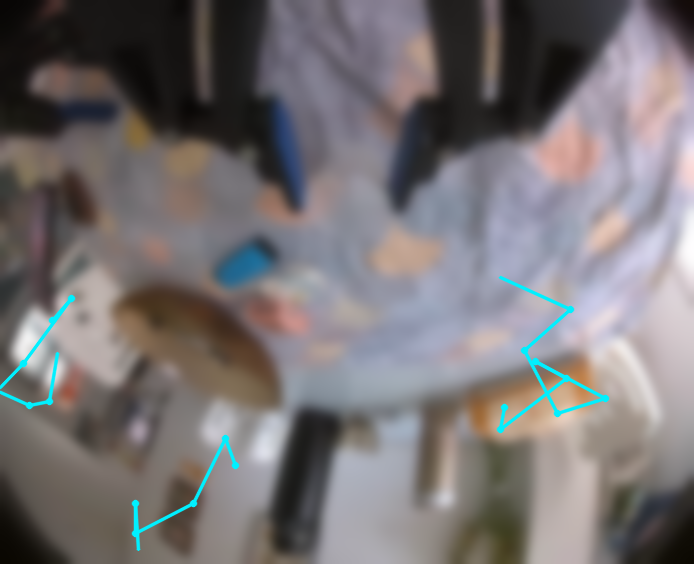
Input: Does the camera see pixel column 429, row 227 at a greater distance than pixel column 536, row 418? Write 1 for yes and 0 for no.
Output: 0
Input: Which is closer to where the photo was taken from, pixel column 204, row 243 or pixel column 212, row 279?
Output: Pixel column 204, row 243
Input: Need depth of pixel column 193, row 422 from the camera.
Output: 113.8 centimeters
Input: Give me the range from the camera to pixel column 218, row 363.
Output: 34.4 centimeters
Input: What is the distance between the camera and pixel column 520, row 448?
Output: 58.2 centimeters
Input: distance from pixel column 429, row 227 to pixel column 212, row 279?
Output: 22.2 centimeters
